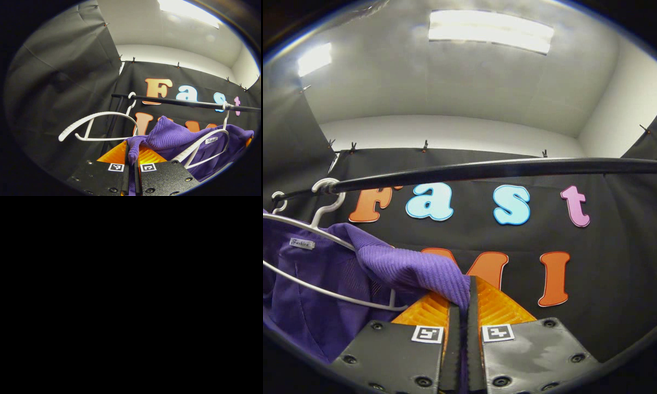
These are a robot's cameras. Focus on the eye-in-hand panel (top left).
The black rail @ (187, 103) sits 0.196 meters from the camera.
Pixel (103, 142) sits 0.688 meters from the camera.
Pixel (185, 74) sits 0.763 meters from the camera.
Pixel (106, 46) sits 0.648 meters from the camera.
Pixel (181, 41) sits 1.262 meters from the camera.
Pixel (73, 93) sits 0.445 meters from the camera.
